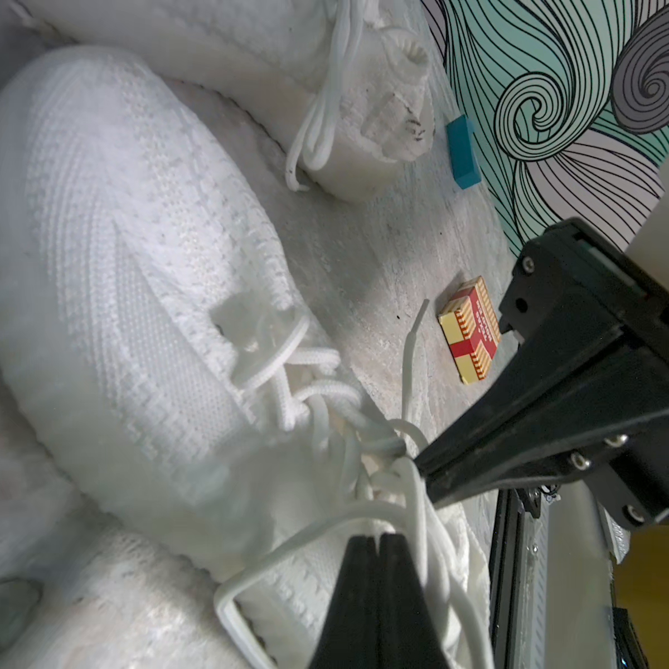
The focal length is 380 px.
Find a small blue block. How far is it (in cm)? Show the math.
Position in the image: (459, 129)
Edges: (457, 118), (469, 187)
Size in the image = sqrt((469 - 457)^2 + (187 - 118)^2) = 70 px
Real size: about 8.1 cm
Distance = focal length * real size / size in the image = 380 * 8.1 / 70 = 44.0 cm
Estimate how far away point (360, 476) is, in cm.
11.9
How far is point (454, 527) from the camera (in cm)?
14.9
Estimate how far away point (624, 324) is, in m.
0.119
